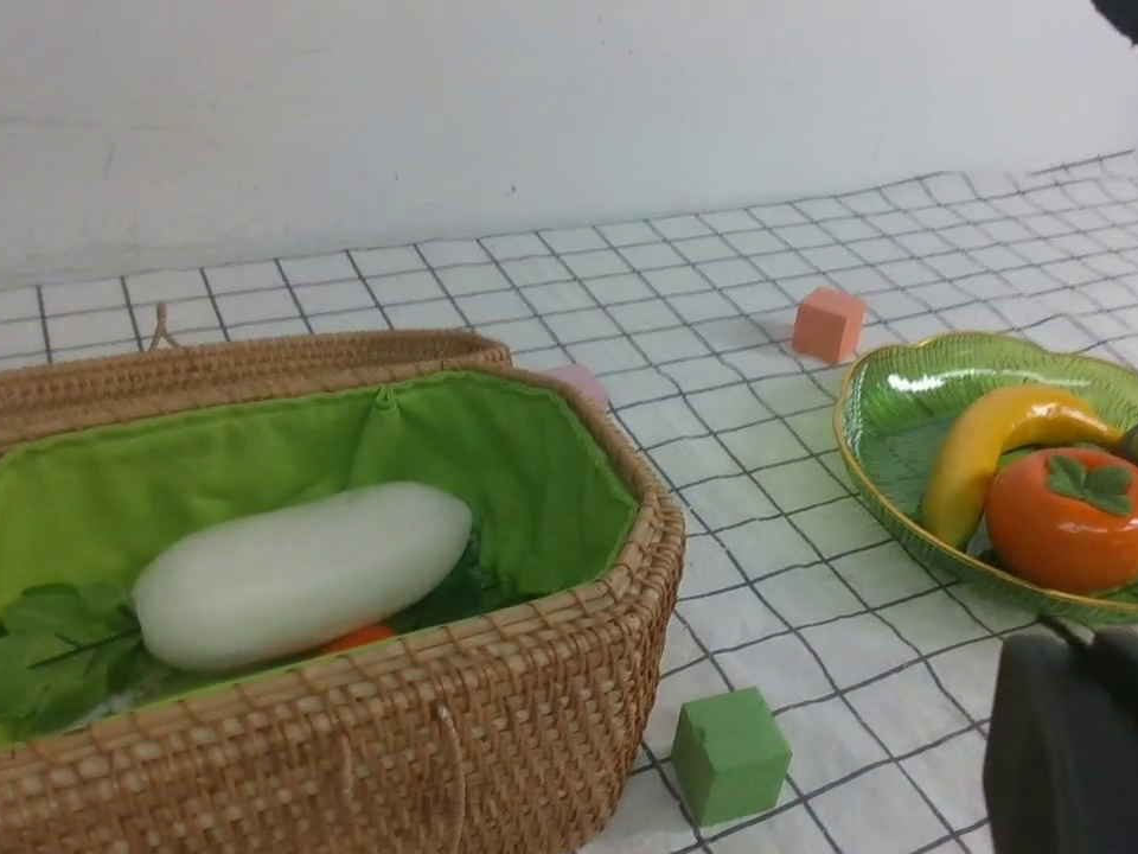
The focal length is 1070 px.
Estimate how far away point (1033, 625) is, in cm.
56.0
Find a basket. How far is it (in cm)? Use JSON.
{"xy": [443, 743], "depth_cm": 32.8}
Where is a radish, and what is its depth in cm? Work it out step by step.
Location: (306, 571)
Edge pixels: (139, 622), (471, 527)
Size in the image = sqrt((471 - 139)^2 + (622 - 527)^2) = 345 px
Physical size: about 13.0 cm
Distance = focal length * physical size / size in the image = 1070 * 13.0 / 345 = 40.3 cm
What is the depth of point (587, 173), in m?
0.888
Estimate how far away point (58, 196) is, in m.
0.698
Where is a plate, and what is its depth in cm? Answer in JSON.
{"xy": [913, 383], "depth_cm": 70.5}
